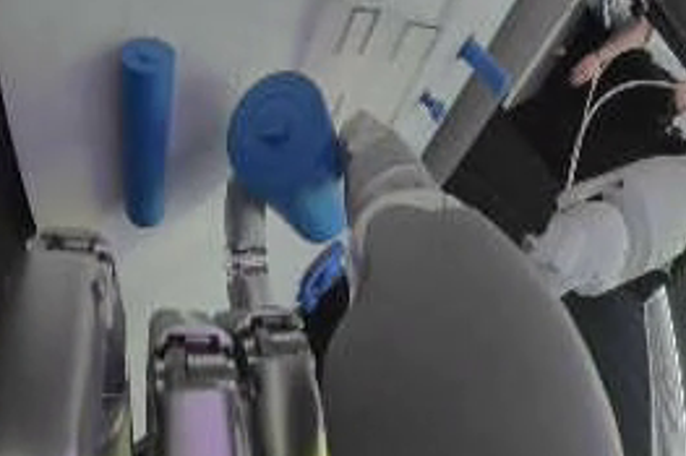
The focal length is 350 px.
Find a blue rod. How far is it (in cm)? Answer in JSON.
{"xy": [147, 131], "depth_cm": 8.3}
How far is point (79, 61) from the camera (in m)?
0.07
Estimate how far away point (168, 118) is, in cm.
8.7
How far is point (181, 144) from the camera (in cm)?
11.6
